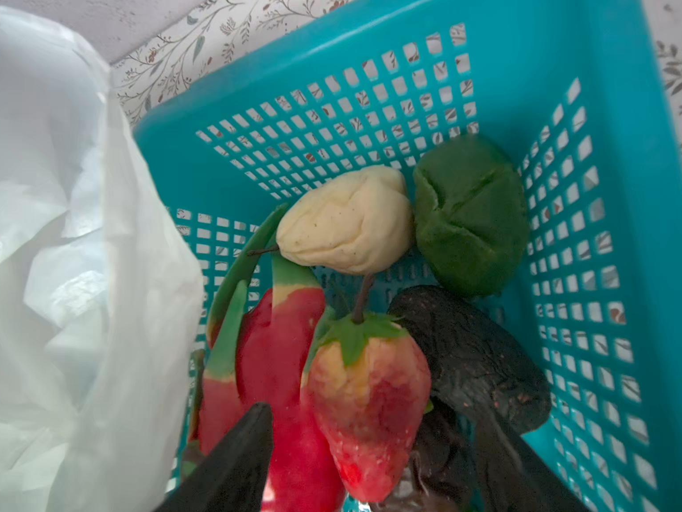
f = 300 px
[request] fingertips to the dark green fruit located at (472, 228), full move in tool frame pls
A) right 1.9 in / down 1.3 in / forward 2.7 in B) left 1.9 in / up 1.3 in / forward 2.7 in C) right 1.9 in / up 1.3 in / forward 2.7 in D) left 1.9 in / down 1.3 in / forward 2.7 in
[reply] C
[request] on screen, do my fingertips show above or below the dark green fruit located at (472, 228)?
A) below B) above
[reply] A
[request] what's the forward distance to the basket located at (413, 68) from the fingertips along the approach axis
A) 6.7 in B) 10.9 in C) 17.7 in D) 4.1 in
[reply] D
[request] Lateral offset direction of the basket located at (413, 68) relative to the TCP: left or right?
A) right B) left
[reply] A
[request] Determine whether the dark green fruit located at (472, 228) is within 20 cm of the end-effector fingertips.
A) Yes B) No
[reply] A
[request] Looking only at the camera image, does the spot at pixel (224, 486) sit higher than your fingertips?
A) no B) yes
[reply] A
